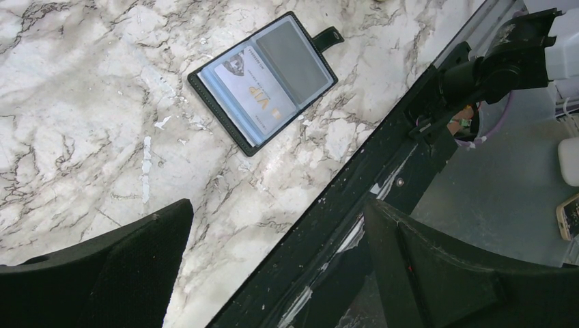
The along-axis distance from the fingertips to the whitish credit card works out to 19.6 centimeters.
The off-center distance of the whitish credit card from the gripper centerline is 4.2 centimeters to the left.
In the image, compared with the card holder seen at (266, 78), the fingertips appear lower.
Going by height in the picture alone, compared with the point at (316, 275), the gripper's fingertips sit higher.
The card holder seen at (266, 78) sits 21.2 centimeters from the gripper's fingertips.
